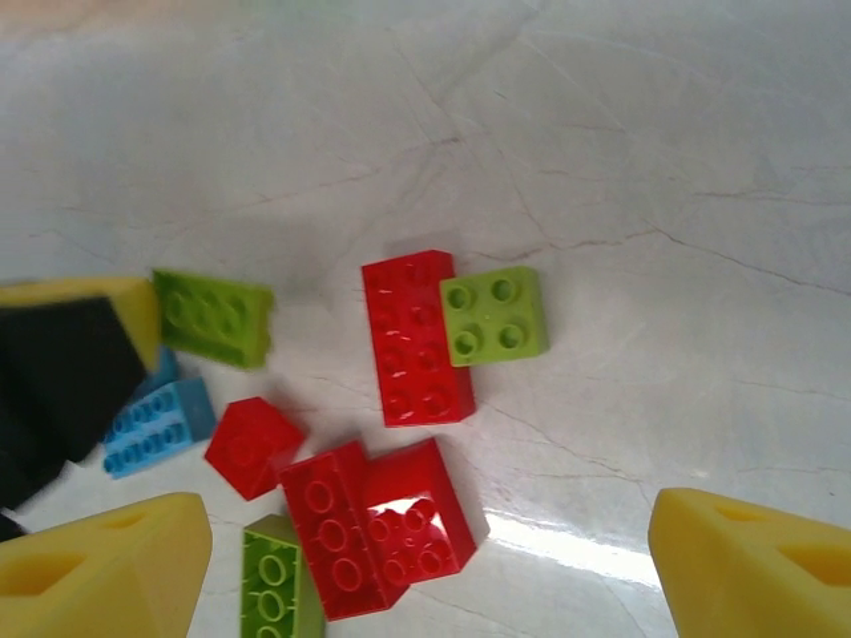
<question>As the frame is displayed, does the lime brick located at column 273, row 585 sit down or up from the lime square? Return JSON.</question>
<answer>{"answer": "down"}</answer>
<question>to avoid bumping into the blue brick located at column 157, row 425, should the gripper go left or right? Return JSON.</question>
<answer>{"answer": "right"}</answer>
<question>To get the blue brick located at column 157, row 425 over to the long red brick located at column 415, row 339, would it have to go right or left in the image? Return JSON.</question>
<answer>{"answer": "right"}</answer>
